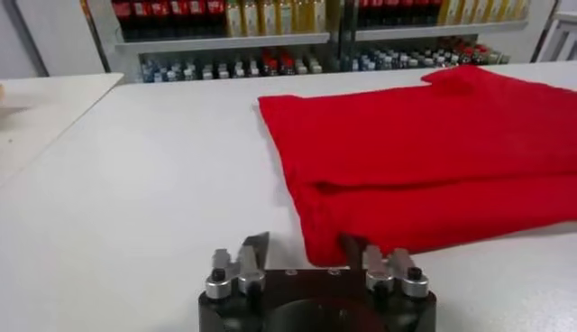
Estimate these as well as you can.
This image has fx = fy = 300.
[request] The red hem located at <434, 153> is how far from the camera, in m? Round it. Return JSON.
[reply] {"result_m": 0.34}
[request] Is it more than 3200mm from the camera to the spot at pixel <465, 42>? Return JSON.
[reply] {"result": false}
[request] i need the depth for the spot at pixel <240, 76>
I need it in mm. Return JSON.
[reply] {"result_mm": 1335}
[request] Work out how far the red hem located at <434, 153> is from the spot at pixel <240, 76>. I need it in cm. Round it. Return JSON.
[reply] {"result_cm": 114}
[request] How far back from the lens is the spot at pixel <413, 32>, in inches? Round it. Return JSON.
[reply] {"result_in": 52}
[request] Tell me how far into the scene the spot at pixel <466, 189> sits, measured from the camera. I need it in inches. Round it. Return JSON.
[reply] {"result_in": 11}
